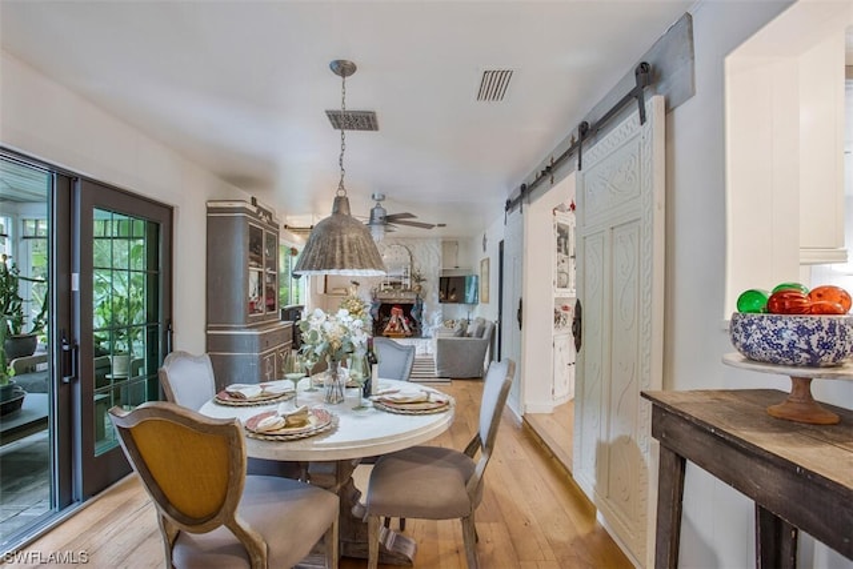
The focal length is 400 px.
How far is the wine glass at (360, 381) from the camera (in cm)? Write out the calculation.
Opposite edges: (358, 352), (358, 410)
Physical span ≈ 29.2 cm
Apparent span = 410 - 352 = 58 px
Distance = focal length * physical span / apparent span = 400 * 29.2 / 58 = 201.4 cm
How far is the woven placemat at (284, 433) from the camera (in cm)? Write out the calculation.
Opposite edges: (244, 429), (337, 422)
Physical span ≈ 36.1 cm
Apparent span = sqrt((337 - 244)^2 + (429 - 422)^2) = 93 px
Distance = focal length * physical span / apparent span = 400 * 36.1 / 93 = 155.3 cm
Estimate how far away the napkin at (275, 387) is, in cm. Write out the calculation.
Opposite edges: (261, 387), (293, 383)
Physical span ≈ 18.7 cm
Apparent span = sqrt((293 - 261)^2 + (387 - 383)^2) = 32 px
Distance = focal length * physical span / apparent span = 400 * 18.7 / 32 = 233.8 cm
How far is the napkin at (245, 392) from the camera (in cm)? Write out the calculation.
Opposite edges: (224, 391), (262, 391)
Physical span ≈ 20.5 cm
Apparent span = 262 - 224 = 38 px
Distance = focal length * physical span / apparent span = 400 * 20.5 / 38 = 215.8 cm
